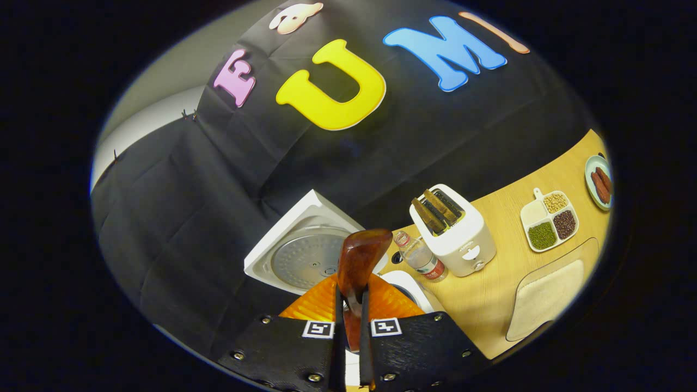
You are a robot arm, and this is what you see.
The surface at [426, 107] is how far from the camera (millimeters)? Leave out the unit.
412
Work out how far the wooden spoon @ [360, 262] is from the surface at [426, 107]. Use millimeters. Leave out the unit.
519
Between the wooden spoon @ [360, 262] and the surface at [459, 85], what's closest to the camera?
wooden spoon @ [360, 262]
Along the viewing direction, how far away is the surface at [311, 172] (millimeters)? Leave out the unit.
640
